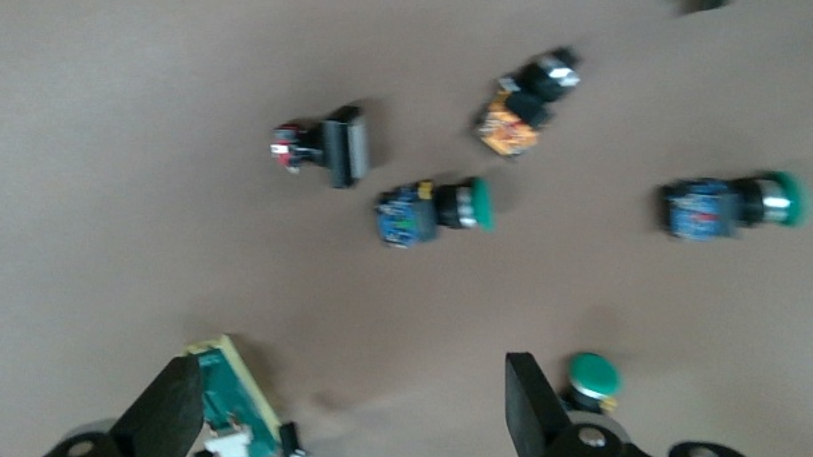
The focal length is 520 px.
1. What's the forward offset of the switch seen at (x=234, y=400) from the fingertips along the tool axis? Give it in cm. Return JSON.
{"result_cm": 26.0}
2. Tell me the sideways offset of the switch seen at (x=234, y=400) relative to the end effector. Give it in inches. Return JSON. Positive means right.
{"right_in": -4.6}
